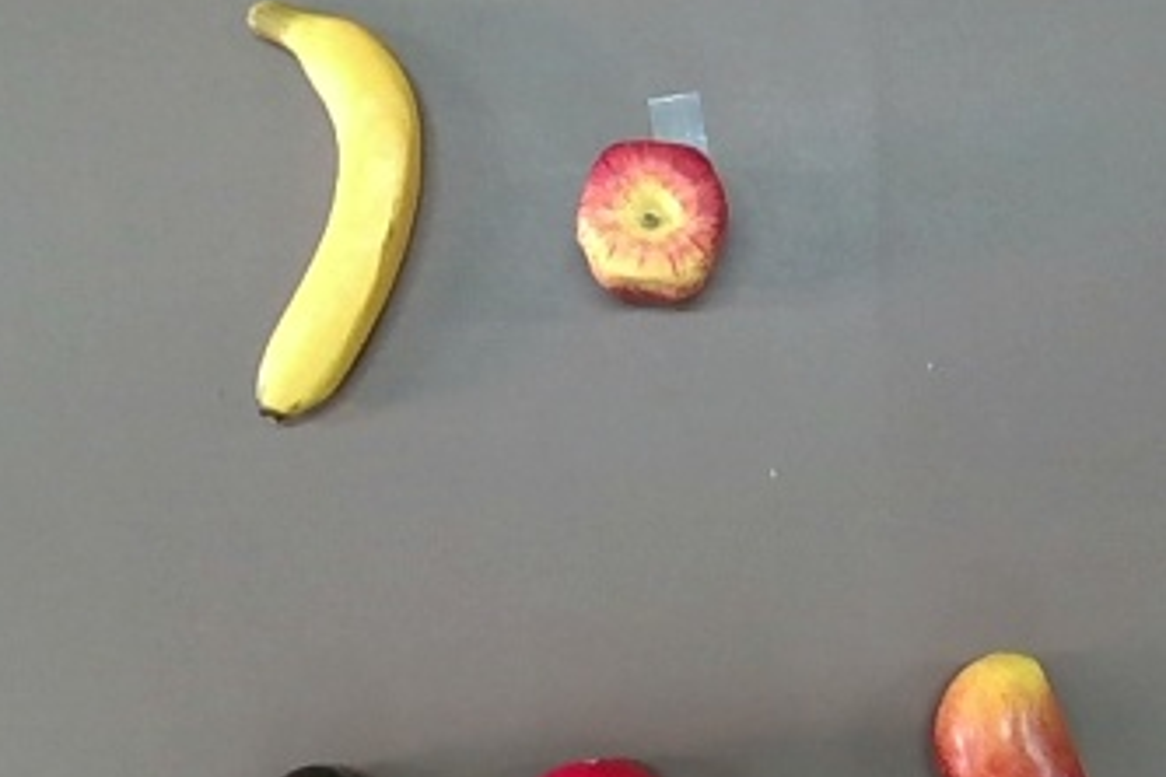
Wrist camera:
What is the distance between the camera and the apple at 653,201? about 57.8 cm
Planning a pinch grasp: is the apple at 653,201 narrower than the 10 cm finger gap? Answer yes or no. yes
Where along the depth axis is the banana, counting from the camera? about 60.9 cm
